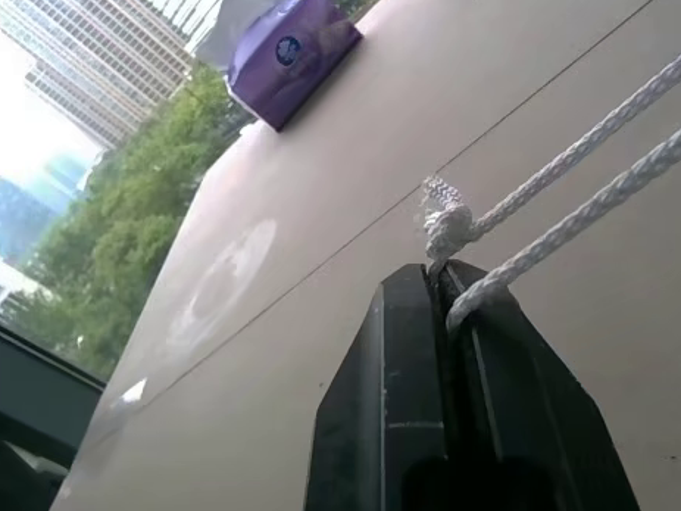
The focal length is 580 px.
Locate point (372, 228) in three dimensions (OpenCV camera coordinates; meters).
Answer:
(0.016, -0.013, 0.289)

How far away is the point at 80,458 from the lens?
0.47 meters

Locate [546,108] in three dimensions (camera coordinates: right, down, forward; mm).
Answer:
(83, -59, 226)

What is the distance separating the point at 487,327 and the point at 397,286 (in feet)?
0.05

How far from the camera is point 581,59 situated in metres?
0.23

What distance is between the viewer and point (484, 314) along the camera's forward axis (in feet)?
0.24

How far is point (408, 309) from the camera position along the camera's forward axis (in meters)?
0.07

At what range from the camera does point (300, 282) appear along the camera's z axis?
0.32 metres

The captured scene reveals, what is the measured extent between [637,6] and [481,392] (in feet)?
0.74

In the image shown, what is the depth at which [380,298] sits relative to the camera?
0.08m

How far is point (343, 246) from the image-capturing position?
0.30m

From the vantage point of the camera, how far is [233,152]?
724 mm

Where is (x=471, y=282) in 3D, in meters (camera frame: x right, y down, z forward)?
(0.018, 0.004, 0.080)

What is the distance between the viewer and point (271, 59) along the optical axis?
546 millimetres
